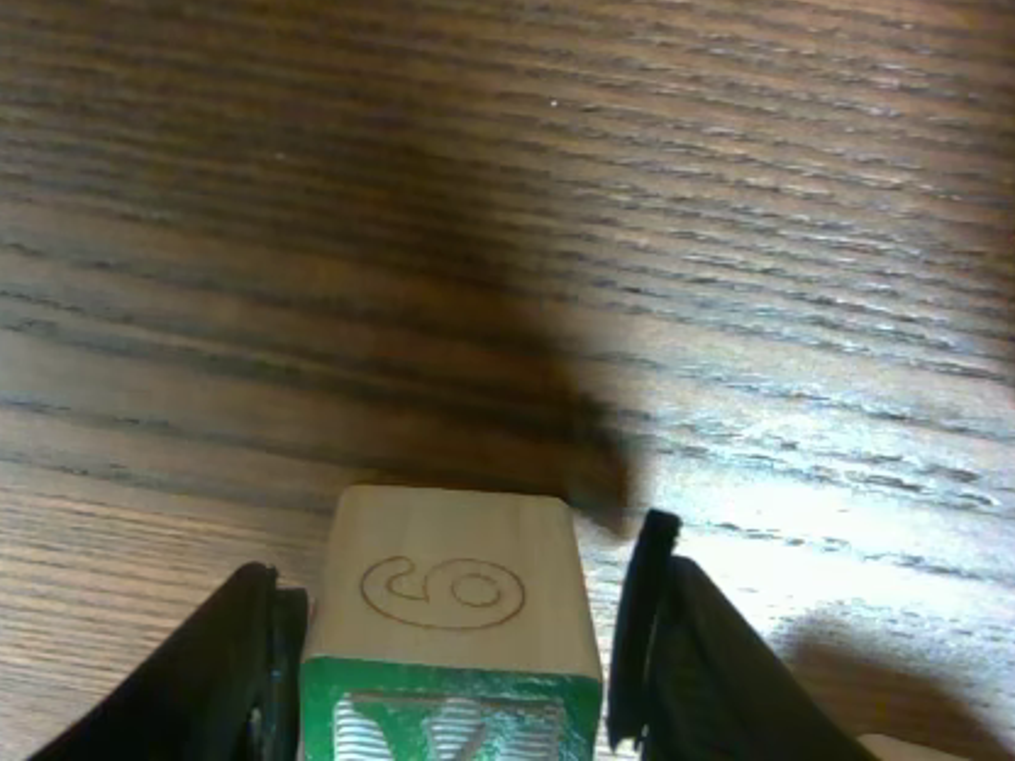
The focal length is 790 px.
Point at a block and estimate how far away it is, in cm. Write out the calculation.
Position in the image: (452, 662)
Endpoints: (313, 623), (591, 623)
Apparent size = 591 - 313 = 278 px
Real size ≈ 2.9 cm
Distance from the camera = focal length * real size / apparent size = 790 * 2.9 / 278 = 8.2 cm
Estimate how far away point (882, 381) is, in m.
0.10
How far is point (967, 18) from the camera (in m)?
0.08
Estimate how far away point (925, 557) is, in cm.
10.4
